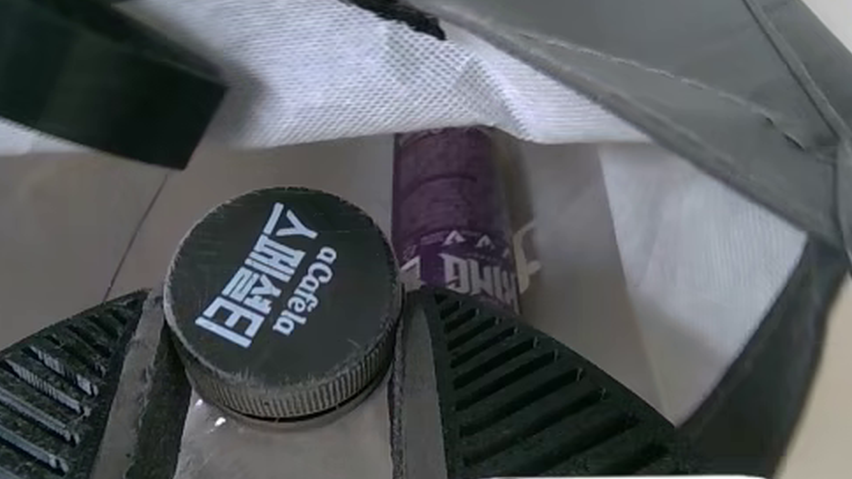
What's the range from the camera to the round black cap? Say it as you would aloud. eleven centimetres
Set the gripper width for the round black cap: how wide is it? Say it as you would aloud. four centimetres
